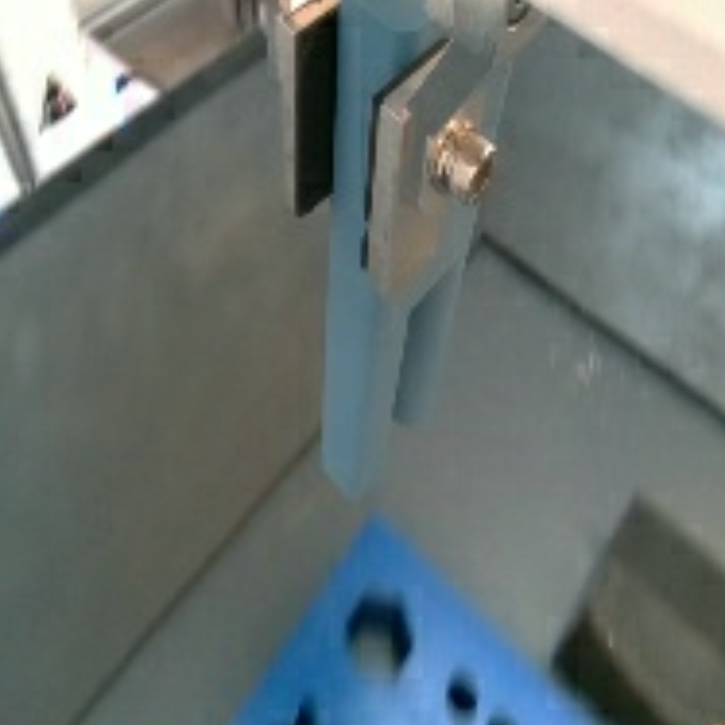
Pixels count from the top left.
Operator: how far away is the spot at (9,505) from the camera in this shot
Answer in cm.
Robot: 35.5cm
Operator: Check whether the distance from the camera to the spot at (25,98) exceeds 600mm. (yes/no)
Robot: No
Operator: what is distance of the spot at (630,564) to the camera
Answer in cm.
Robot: 44.8cm
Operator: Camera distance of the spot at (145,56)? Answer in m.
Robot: 0.905m
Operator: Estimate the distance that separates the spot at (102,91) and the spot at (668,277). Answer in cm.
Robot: 52.0cm
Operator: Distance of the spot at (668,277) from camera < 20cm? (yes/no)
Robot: No
